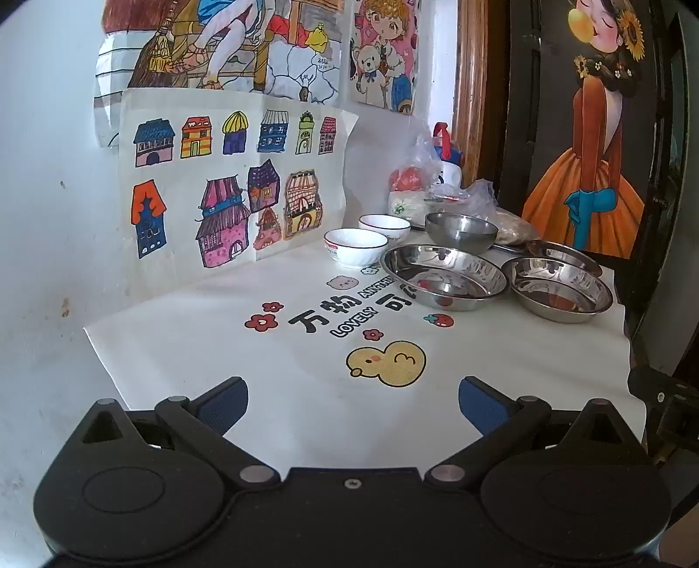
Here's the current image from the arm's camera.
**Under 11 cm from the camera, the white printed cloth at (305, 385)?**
No

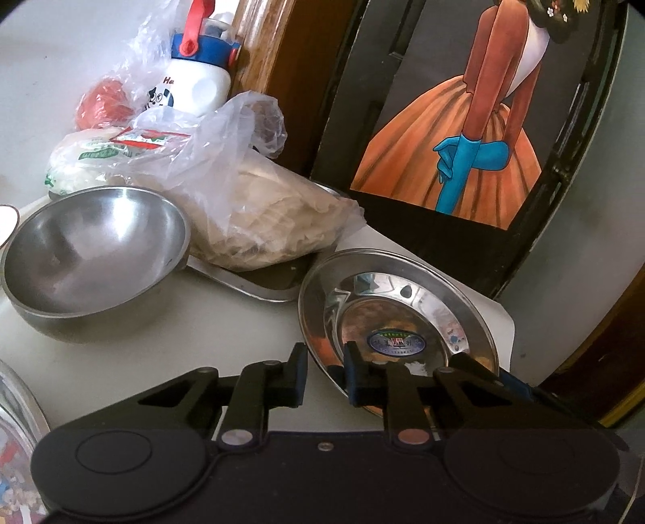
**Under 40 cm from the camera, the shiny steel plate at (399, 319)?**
Yes

